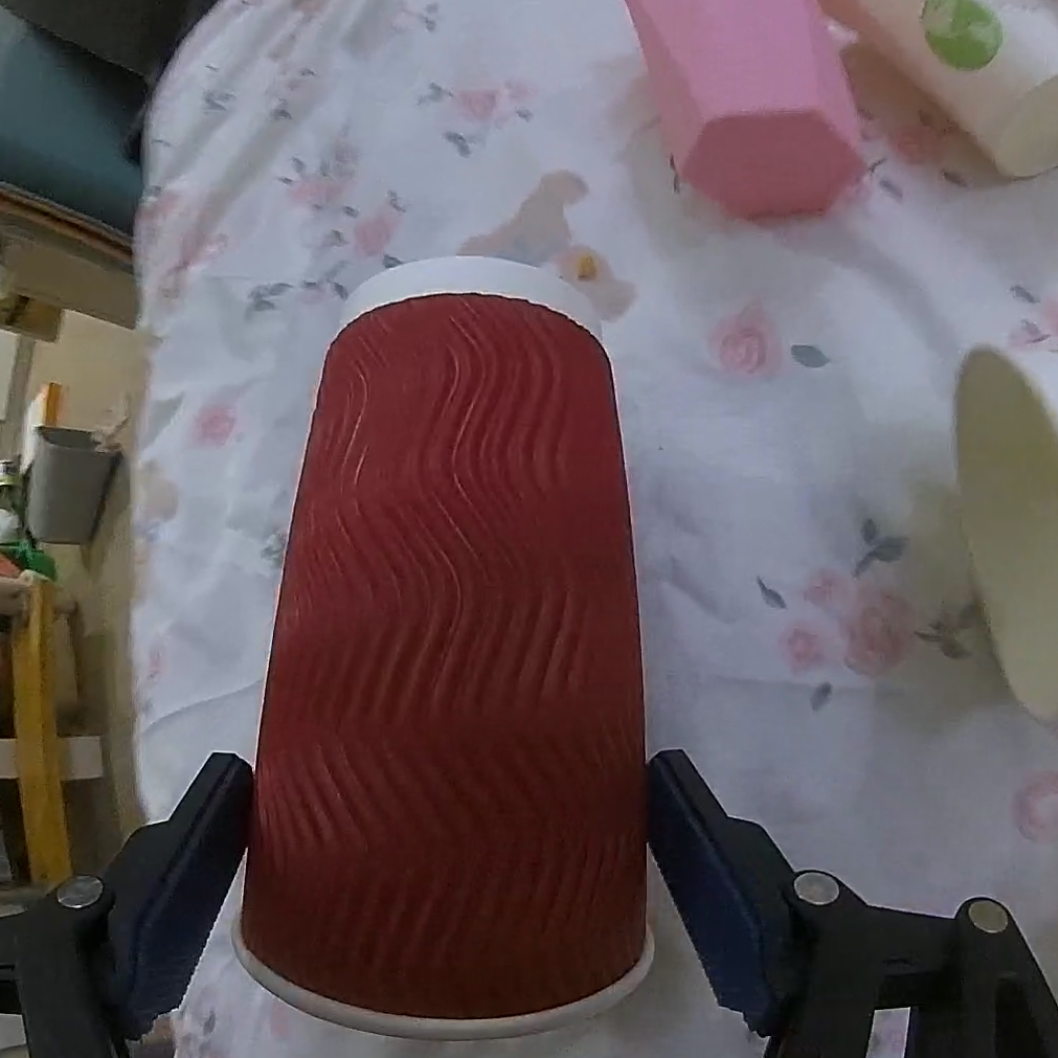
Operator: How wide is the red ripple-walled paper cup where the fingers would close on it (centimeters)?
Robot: 5.8 centimetres.
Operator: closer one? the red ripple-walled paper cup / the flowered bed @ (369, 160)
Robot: The red ripple-walled paper cup.
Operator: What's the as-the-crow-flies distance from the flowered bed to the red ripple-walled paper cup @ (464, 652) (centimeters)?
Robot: 23.7 centimetres.
